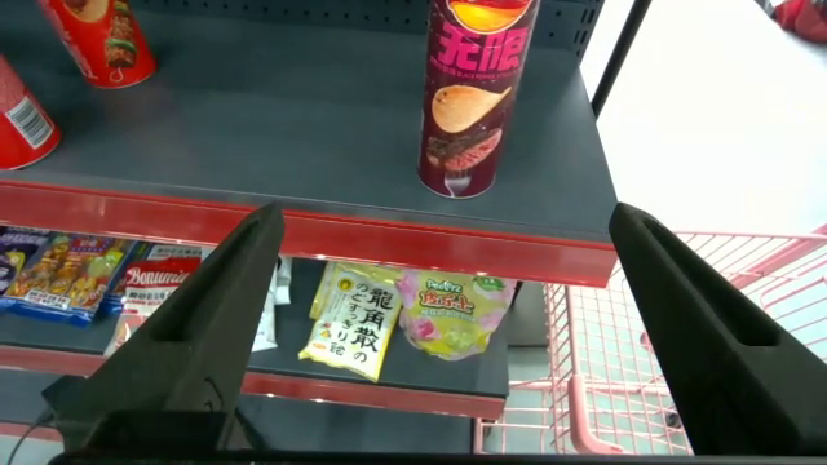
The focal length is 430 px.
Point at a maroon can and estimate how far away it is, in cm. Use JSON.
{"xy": [481, 27], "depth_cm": 23.3}
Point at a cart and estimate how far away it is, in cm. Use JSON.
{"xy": [610, 354], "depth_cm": 119.7}
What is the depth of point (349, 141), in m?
0.385
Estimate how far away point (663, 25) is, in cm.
252.1
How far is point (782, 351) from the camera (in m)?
0.074
